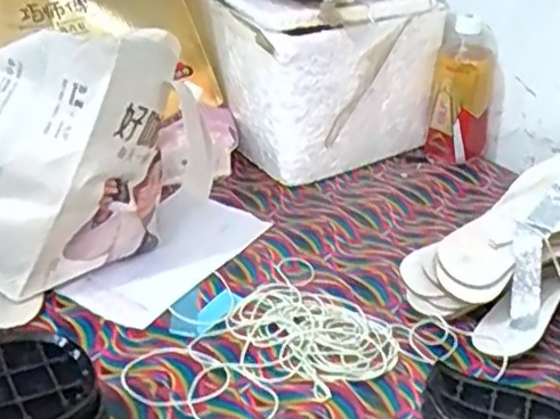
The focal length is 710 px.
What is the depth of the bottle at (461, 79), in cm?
88.2
